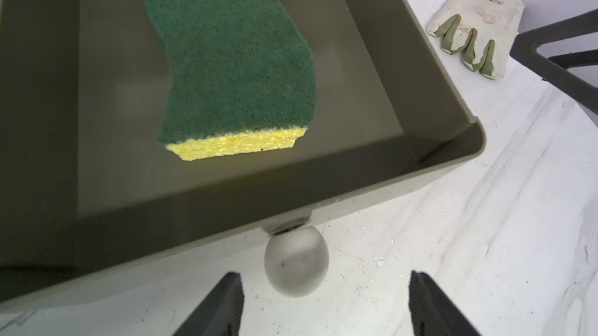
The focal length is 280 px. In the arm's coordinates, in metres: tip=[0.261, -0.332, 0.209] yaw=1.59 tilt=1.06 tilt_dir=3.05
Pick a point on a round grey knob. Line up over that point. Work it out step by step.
Round grey knob: pixel (296, 252)
Going straight down, the gripper lands at: (289, 311)
Offset right in the image ≈ -0.011 m (as if seen from straight overhead; perspective puts the point's pixel right of the landing spot)
Offset up in the image ≈ 0.014 m
Image right, in the arm's axes = (cos(yaw), sin(yaw)) = (cos(1.59), sin(1.59)) = (-0.019, 1.000)
Image up, in the arm's axes = (-sin(yaw), cos(yaw)) = (-1.000, -0.019)
Move = offset right × image right + offset up × image up = -0.011 × (-0.019, 1.000) + 0.014 × (-1.000, -0.019) = (-0.014, -0.011) m
Target = tip + move = (0.261, -0.332) + (-0.014, -0.011) = (0.247, -0.343) m
Length of the move = √((-0.014)² + (-0.011)²) = 0.018 m
Lined up before moving (within 0.02 m)? 0.018 < 0.02, so yes
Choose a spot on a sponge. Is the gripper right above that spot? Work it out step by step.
Sponge: pixel (241, 103)
Going straight down, the gripper lands at: (289, 311)
Offset right in the image ≈ -0.041 m
Offset up in the image ≈ 0.070 m
Image right, in the arm's axes = (cos(yaw), sin(yaw)) = (cos(1.59), sin(1.59)) = (-0.019, 1.000)
Image up, in the arm's axes = (-sin(yaw), cos(yaw)) = (-1.000, -0.019)
Move = offset right × image right + offset up × image up = -0.041 × (-0.019, 1.000) + 0.070 × (-1.000, -0.019) = (-0.069, -0.042) m
Target = tip + move = (0.261, -0.332) + (-0.069, -0.042) = (0.192, -0.374) m
Length of the move = √((-0.069)² + (-0.042)²) = 0.081 m
Lined up (within 0.02 m)? 0.081 ≥ 0.02, so no
